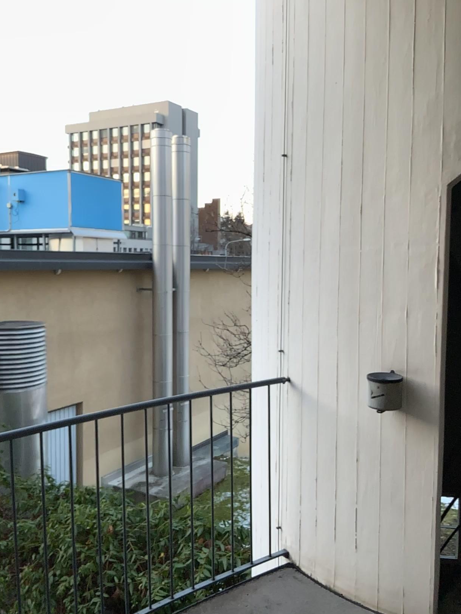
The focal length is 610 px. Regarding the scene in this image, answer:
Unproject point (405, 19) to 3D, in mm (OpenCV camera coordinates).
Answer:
(764, -1259, 2658)

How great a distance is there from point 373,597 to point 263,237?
198 centimetres

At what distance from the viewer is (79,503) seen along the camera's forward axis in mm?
2541

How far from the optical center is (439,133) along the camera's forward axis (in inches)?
102

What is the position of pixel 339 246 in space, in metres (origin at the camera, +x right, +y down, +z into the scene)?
(0.53, -0.30, 2.94)

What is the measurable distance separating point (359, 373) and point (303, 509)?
84 centimetres

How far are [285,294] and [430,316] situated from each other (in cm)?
88

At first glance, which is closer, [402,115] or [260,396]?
[402,115]

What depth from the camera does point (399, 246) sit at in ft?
8.97

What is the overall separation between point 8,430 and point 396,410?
64.9 inches

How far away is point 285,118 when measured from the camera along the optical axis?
10.8 ft

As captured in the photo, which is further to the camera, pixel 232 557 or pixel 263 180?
pixel 263 180

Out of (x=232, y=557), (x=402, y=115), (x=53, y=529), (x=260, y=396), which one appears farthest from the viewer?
(x=260, y=396)

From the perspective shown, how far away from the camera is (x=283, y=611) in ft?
9.40

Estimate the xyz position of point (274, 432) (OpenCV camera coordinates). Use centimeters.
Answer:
(25, 71, 340)

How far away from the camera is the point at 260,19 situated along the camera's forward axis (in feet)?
11.3

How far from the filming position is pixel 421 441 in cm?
275

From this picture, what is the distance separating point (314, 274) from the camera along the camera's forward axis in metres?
3.09

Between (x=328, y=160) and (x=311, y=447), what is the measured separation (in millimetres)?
1451

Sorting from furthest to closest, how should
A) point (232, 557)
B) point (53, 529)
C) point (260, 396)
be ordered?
point (260, 396), point (232, 557), point (53, 529)

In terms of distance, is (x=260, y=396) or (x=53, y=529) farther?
(x=260, y=396)

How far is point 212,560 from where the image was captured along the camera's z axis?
9.98ft

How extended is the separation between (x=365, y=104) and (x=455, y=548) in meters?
2.57
